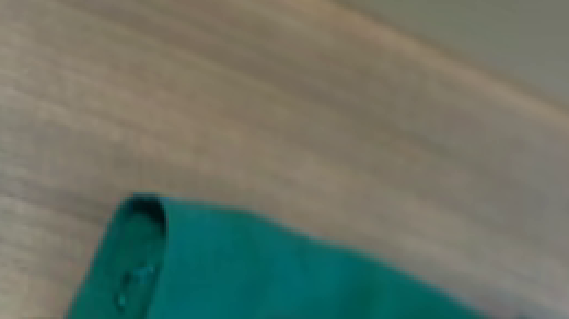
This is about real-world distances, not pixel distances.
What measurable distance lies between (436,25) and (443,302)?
8.37 inches

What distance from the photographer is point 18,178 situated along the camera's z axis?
40.1 centimetres

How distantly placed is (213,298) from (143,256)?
48 millimetres

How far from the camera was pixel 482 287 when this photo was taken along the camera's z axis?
52.9 centimetres

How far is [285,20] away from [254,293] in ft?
0.682

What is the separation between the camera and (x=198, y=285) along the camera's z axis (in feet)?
1.388

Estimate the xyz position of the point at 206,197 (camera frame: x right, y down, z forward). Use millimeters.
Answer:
(-50, 24, 453)

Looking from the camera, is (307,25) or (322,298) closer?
(322,298)

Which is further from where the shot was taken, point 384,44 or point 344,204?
point 384,44

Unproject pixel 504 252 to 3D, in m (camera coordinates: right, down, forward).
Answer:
(0.155, 0.066, 0.550)

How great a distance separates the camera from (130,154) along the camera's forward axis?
43.9 centimetres

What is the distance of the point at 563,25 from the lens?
0.550m

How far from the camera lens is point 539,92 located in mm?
624

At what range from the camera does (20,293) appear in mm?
380

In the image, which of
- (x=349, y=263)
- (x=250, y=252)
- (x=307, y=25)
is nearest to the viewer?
(x=250, y=252)

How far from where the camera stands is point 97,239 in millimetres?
411

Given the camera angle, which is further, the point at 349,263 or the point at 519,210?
the point at 519,210

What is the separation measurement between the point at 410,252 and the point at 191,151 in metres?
0.168

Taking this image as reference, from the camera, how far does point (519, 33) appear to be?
566mm

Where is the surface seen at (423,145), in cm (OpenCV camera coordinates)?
(10.0, -1.2, 55.1)

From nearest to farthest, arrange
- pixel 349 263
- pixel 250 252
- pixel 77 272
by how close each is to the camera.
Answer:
pixel 77 272, pixel 250 252, pixel 349 263

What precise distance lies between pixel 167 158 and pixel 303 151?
0.100 m

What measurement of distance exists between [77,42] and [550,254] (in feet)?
1.245
